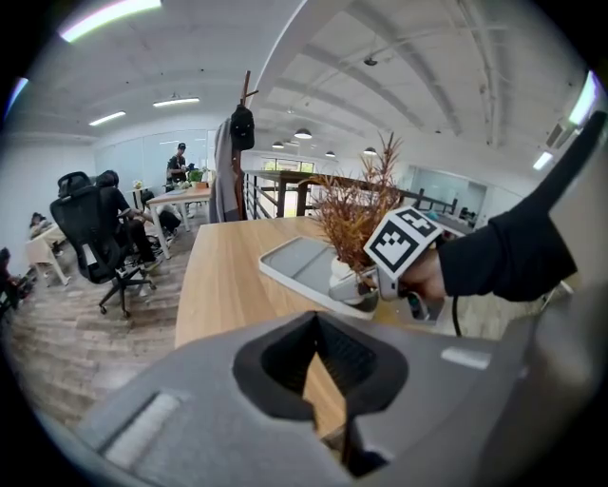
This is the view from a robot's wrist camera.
### How far does the camera sit from the pot at (342, 271)?
26 centimetres.

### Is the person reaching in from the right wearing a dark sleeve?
Yes, the sleeve on their arm is black.

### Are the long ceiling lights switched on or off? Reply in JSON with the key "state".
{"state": "on"}

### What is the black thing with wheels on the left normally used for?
Sitting on at a desk

### Say how much deeper pixel (337, 147) sits than pixel (193, 222).
286 centimetres.

### Which one is closer to the lens, pixel (189, 284) or pixel (345, 157), in this image?
Pixel (189, 284).

